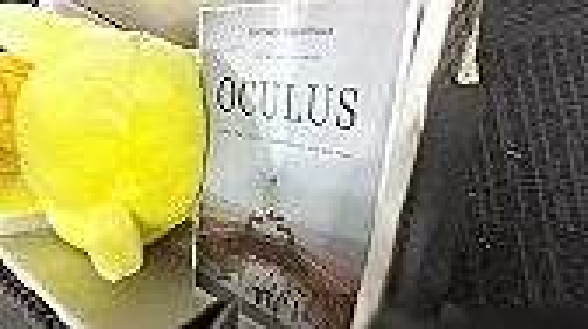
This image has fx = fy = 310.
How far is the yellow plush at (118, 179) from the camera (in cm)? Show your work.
True size ≈ 19.4 cm
Edge pixels: (94, 26), (133, 271)
Apparent size = √((133 - 94)² + (271 - 26)²) = 248 px
Distance = focal length × true size / apparent size = 310 × 19.4 / 248 = 24.2 cm
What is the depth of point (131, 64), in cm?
22.7
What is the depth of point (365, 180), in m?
0.191
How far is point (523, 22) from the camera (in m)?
0.256
